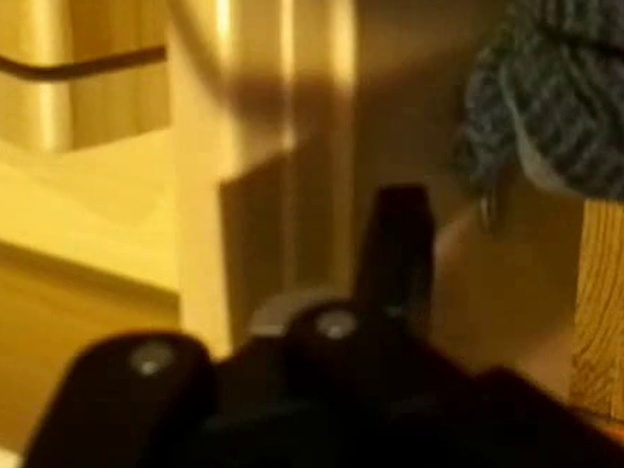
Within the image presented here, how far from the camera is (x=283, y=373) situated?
4.66 inches

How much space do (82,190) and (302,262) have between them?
0.607 ft

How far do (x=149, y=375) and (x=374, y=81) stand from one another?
68 mm

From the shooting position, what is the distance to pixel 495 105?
0.586ft

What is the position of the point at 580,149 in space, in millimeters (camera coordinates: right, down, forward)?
(45, -14, 170)

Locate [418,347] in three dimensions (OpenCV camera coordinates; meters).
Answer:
(0.012, 0.012, 0.113)

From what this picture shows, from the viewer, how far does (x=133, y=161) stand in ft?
1.04

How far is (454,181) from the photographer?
18.3cm

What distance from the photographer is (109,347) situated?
11.5 centimetres

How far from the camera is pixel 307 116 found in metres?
0.16

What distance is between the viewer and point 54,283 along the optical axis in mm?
345

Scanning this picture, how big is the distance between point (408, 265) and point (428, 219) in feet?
0.04

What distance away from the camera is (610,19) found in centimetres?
16.0

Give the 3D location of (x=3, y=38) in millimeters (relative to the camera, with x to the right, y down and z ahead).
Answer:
(-73, -48, 269)

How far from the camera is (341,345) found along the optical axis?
0.376 ft
